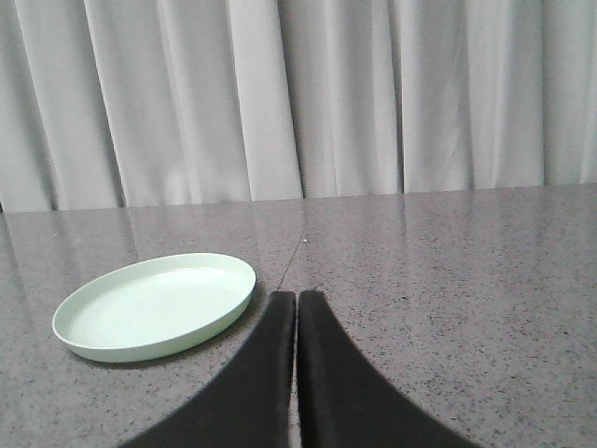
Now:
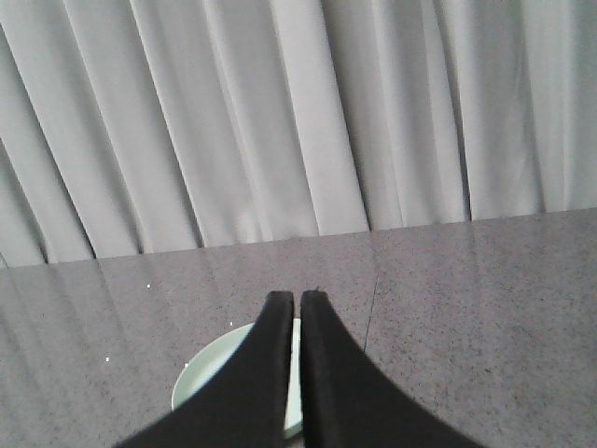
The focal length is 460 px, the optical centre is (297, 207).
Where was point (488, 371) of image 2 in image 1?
[405, 298]
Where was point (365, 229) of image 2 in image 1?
[298, 196]
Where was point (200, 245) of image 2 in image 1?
[121, 204]
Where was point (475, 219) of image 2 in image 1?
[407, 192]
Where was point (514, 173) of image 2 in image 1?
[447, 148]
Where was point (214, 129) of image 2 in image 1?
[148, 78]
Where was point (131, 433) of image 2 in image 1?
[0, 351]
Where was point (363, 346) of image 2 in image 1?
[280, 280]
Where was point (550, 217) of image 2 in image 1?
[479, 192]
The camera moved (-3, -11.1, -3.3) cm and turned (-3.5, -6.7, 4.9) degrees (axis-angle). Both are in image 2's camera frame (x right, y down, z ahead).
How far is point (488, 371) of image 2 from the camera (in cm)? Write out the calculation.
In image 1: (405, 298)
Lens distortion: small
Without the rotation = (405, 298) rotated by (3.5, 6.7, -4.9) degrees = (469, 260)
Shift in y = 260 - 371 = -111 px
Pixels from centre = 260 - 207 = 53 px
Depth = (focal length * move down - pixels from centre * move ahead) / shift = (460 * (-11.1) - 53 * (-3.3)) / (-111) = (-5106 - (-174.9)) / (-111) = -4931.1 / (-111) = 44.4 cm
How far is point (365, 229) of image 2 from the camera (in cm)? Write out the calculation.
In image 1: (298, 196)
Lens distortion: small
Without the rotation = (298, 196) rotated by (3.5, 6.7, -4.9) degrees = (350, 165)
Shift in y = 165 - 229 = -64 px
Pixels from centre = 165 - 207 = -42 px
Depth = (focal length * move down - pixels from centre * move ahead) / shift = (460 * (-11.1) - (-42) * (-3.3)) / (-64) = (-5106 - 138.6) / (-64) = -5244.6 / (-64) = 81.9 cm
